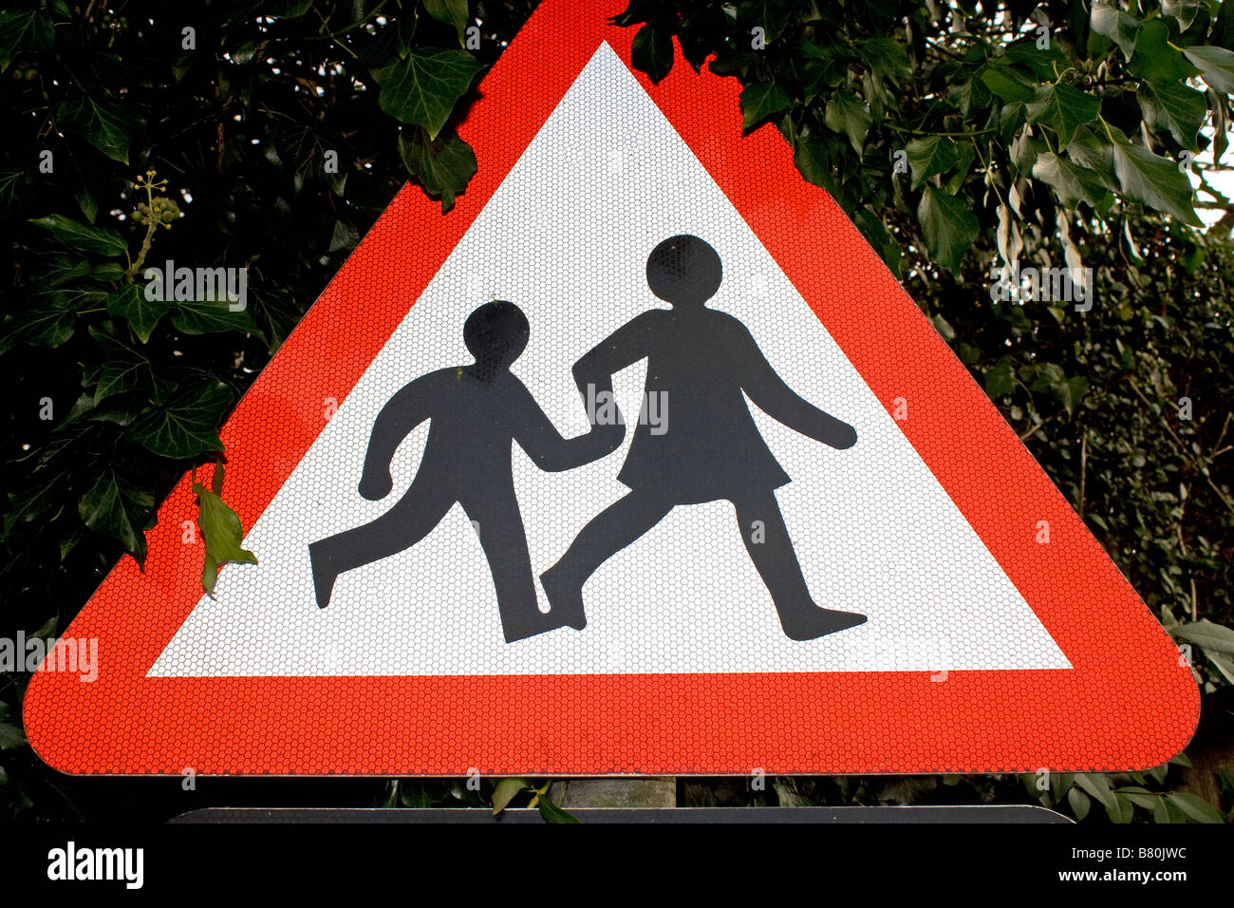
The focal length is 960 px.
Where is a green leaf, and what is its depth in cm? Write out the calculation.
Position in the image: (218, 535)
Edge pixels: (213, 595), (216, 467)
Apparent size = √((216 − 213)² + (595 − 467)²) = 128 px
Actual size ≈ 7.2 cm
Distance = focal length × actual size / apparent size = 960 × 7.2 / 128 = 54.0 cm
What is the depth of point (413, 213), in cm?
60.0
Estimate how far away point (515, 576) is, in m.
0.534
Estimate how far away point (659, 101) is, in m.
0.611
